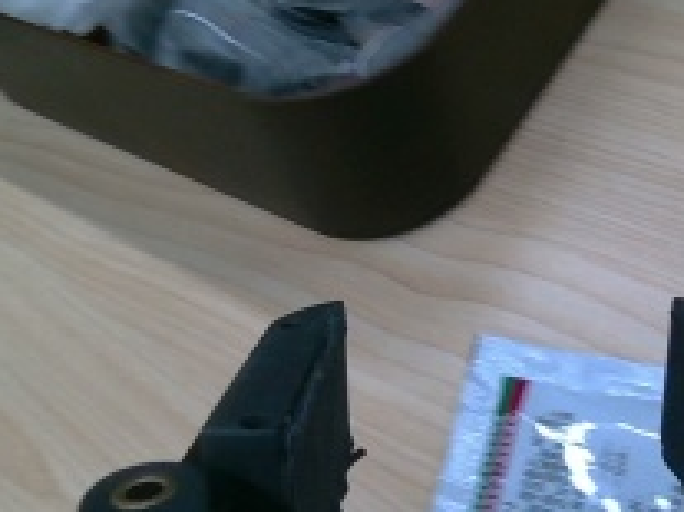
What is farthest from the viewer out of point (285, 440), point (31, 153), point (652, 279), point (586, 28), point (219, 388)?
point (31, 153)

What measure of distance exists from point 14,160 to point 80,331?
10.2 cm

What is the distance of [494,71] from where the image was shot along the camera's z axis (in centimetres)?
21.3

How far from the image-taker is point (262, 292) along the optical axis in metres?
0.238

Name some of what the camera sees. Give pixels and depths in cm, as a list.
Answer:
- silvery sachet (599, 510): 16.4 cm

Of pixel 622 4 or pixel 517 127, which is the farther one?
pixel 622 4

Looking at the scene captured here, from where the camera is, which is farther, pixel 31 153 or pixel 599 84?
pixel 31 153

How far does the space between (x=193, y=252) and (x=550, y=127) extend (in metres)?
0.129

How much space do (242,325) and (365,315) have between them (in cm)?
4.0

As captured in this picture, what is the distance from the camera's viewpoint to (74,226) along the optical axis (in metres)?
0.284

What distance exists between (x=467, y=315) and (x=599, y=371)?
0.042 meters

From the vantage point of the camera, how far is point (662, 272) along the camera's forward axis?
0.641 ft

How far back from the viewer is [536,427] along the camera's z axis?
0.594ft

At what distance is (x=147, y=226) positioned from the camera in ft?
0.892

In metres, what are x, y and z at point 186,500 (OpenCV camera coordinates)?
(-0.014, 0.022, 0.066)

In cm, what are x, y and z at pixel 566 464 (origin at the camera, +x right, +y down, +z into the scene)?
(5.7, 5.3, 17.3)

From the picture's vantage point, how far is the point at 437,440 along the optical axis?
0.190 metres

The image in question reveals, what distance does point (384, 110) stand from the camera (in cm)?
19.1
